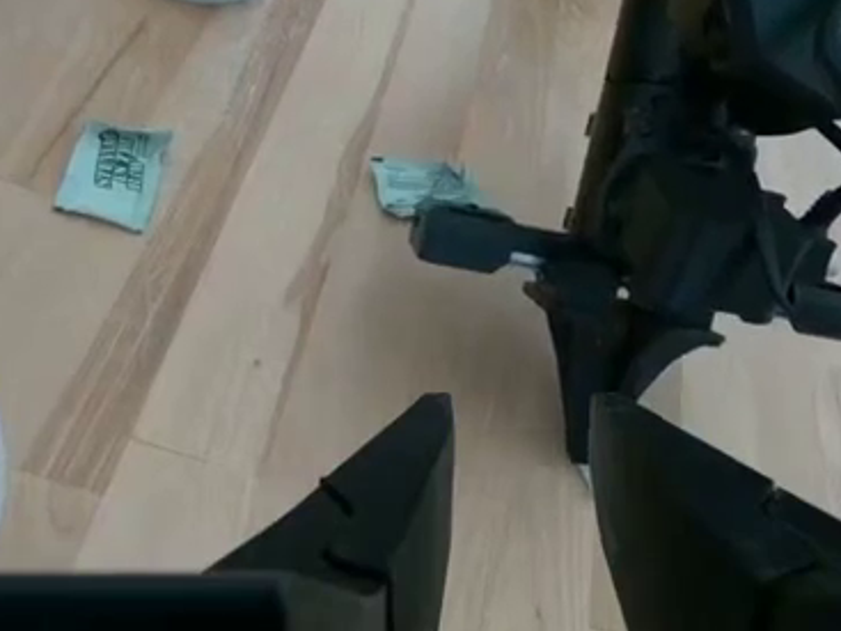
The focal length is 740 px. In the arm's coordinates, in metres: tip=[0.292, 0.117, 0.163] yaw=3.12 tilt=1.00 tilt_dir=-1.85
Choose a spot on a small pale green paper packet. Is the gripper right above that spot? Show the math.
Small pale green paper packet: at (113, 173)
Where the gripper would land: (276, 626)
Gap right in the picture ~ -0.089 m
Gap up in the picture ~ 0.161 m
Picture right, in the arm's axes = (cos(yaw), sin(yaw)) = (cos(3.12), sin(3.12)) = (-1.000, 0.022)
Picture up, in the arm's axes = (-sin(yaw), cos(yaw)) = (-0.022, -1.000)
Move = gap right * picture right + gap up * picture up = -0.089 * (-1.000, 0.022) + 0.161 * (-0.022, -1.000) = (0.085, -0.163) m
Goal = tip + move = (0.292, 0.117) + (0.085, -0.163) = (0.377, -0.046) m
Distance to move = sqrt(0.085**2 + (-0.163)**2) = 0.184 m
Lined up (within 0.02 m)? 0.184 >= 0.02, so no
